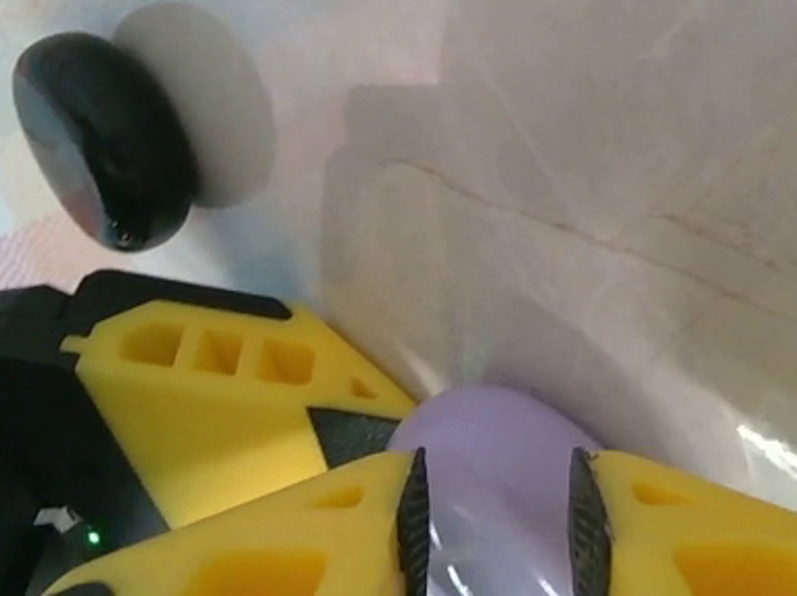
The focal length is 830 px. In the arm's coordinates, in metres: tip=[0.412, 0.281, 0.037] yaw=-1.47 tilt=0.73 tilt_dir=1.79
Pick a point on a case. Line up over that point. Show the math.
Case: at (494, 444)
Spot straight below the gripper: (617, 380)
Error right in the image: about -0.011 m
Error up in the image: about -0.011 m
Image right, in the arm's axes = (cos(yaw), sin(yaw)) = (cos(-1.47), sin(-1.47)) = (0.101, -0.995)
Image up, in the arm's axes = (-sin(yaw), cos(yaw)) = (0.995, 0.101)
Move = error right * image right + error up * image up = -0.011 * (0.101, -0.995) + (-0.011) * (0.995, 0.101) = (-0.012, 0.010) m
Target = tip + move = (0.412, 0.281) + (-0.012, 0.010) = (0.400, 0.291) m
Distance to move = sqrt((-0.012)^2 + 0.010^2) = 0.016 m
Lined up before the move (within 0.02 m)? 0.016 < 0.02, so yes
